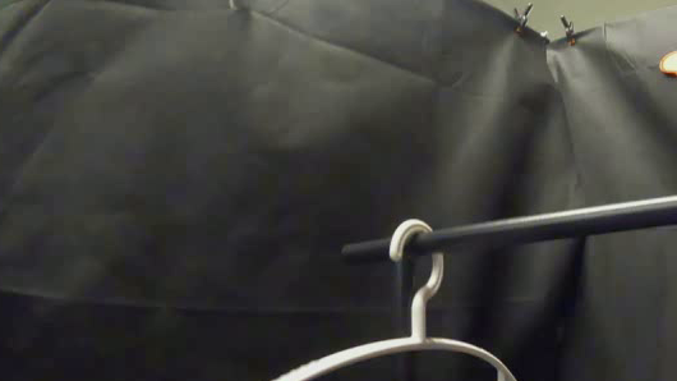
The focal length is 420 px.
Operator: Distance of the surface at (331,109) relative to the surface at (538,350) in mm?
Robot: 487 mm
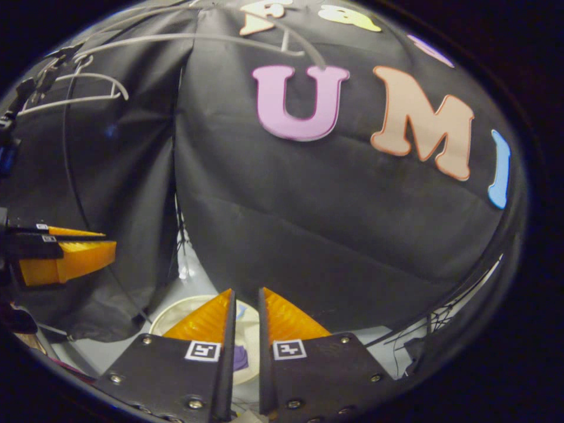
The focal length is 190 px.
Operator: Distance of the surface at (95,158) relative to the surface at (406,182) in mm?
Robot: 903 mm
